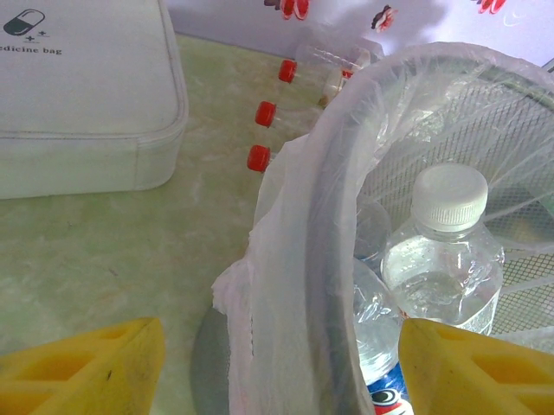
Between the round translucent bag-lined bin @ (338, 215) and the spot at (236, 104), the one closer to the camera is the round translucent bag-lined bin @ (338, 215).
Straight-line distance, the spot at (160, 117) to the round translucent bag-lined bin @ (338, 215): 26.1 centimeters.
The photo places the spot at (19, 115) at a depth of 25.8 centimeters.
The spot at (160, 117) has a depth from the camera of 30.7 centimeters.
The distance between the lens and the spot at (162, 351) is 9.3 centimeters.
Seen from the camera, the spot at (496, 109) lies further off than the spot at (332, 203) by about 8.4 centimeters.
